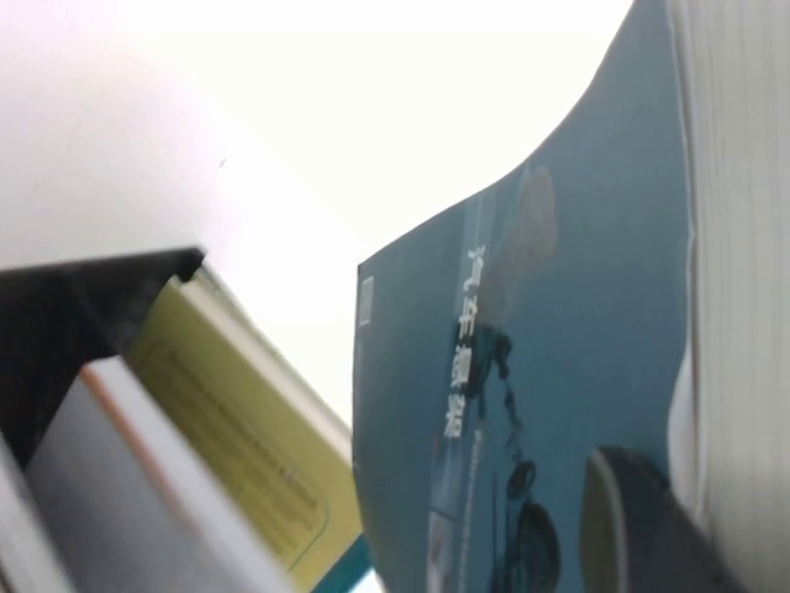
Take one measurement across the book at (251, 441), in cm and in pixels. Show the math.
True span ≈ 7.3 cm
Edges: (213, 471), (314, 394)
Apparent span = sqrt((314 - 213)^2 + (471 - 394)^2) = 127 px
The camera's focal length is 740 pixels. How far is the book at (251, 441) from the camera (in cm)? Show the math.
Distance = focal length * true span / apparent span = 740 * 7.3 / 127 = 42.5 cm
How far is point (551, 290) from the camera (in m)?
0.146
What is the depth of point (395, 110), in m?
0.457
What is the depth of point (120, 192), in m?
0.368
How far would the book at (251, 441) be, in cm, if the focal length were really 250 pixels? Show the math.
Distance = focal length * true span / apparent span = 250 * 7.3 / 127 = 14.4 cm
